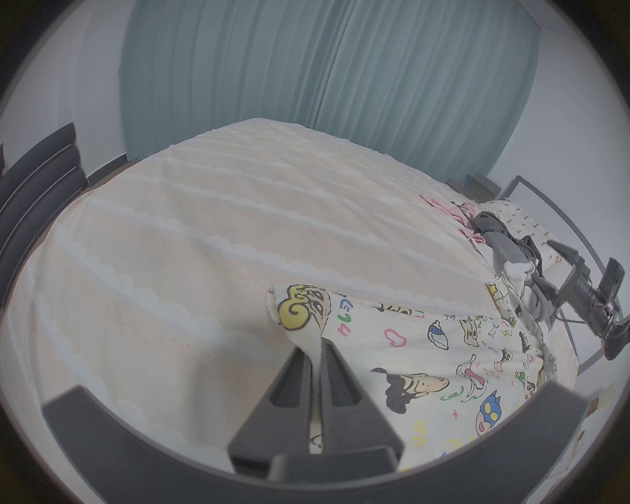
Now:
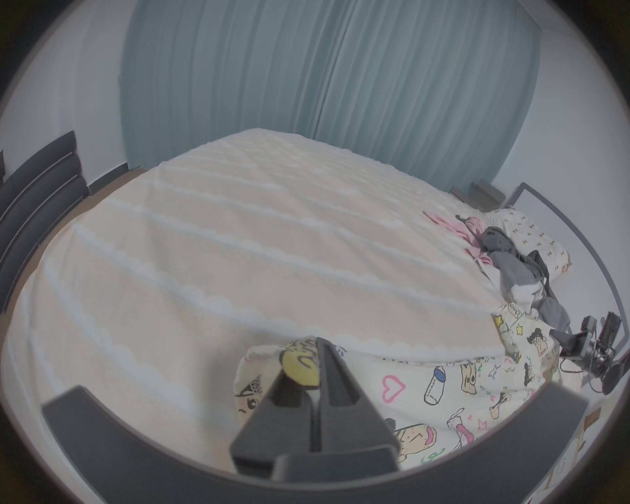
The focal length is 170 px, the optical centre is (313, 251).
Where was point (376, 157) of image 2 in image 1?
[375, 147]
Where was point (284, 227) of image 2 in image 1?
[296, 196]
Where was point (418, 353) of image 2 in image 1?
[421, 300]
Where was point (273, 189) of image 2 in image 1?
[282, 167]
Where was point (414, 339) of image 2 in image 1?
[417, 289]
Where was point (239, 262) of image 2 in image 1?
[259, 219]
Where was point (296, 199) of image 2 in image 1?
[304, 175]
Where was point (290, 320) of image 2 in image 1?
[308, 263]
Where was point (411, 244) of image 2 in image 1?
[409, 218]
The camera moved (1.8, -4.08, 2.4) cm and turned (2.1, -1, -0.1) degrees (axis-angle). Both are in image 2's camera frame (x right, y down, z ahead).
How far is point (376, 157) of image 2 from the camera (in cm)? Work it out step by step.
Match in image 1: (375, 147)
Lens distortion: too large to triangulate
Depth by eye ≈ 106.1 cm
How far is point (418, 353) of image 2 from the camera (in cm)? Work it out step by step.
Match in image 1: (421, 300)
Lens distortion: too large to triangulate
Depth by eye ≈ 13.6 cm
